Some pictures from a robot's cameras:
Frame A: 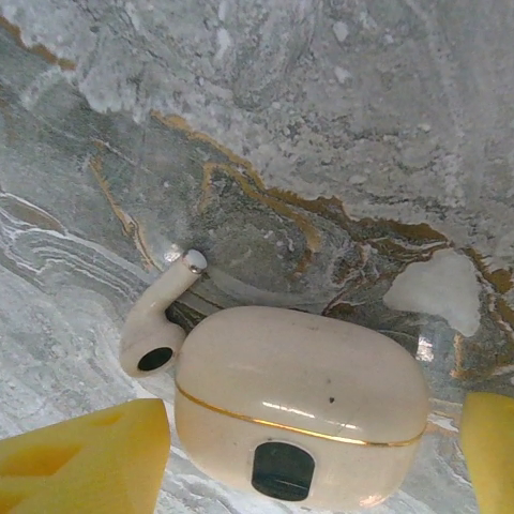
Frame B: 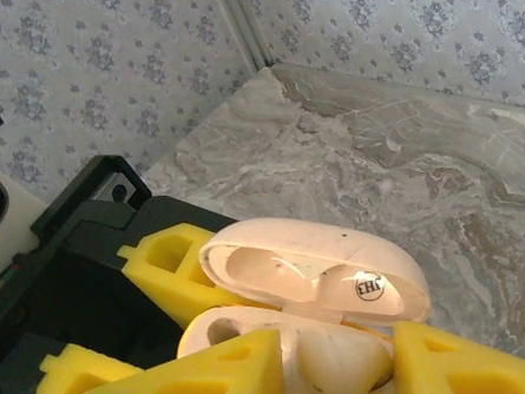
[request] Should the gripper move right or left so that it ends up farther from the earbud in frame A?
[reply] right
